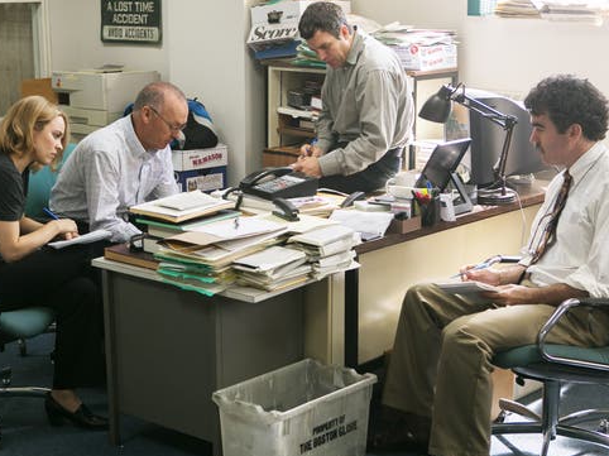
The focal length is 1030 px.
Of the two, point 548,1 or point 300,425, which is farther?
point 548,1

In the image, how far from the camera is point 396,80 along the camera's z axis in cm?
433

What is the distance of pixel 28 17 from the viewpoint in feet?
20.4

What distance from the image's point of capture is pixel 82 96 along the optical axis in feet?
19.2

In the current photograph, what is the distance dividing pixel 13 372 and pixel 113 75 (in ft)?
7.06

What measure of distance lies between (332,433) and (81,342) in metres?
0.97

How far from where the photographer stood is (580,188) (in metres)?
3.25

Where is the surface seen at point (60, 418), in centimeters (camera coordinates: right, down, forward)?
(-86, 67, 360)

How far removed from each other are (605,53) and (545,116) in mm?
1631

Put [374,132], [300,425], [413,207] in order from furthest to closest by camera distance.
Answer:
1. [374,132]
2. [413,207]
3. [300,425]

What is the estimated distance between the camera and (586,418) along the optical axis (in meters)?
3.49

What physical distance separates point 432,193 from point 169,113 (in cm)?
101

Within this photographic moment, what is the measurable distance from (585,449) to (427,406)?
1.87 feet

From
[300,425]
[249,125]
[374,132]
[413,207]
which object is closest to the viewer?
[300,425]

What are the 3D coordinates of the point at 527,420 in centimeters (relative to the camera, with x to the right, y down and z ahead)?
(79, 68, 367)

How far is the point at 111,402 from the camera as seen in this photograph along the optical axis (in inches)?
135

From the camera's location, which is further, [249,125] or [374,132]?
[249,125]

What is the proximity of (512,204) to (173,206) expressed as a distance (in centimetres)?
146

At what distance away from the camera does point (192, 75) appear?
5.78m

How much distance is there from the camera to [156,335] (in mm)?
3264

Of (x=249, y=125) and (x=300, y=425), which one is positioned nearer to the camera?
(x=300, y=425)

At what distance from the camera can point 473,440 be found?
121 inches

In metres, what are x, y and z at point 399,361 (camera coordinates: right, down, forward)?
(0.31, 0.44, 3.40)
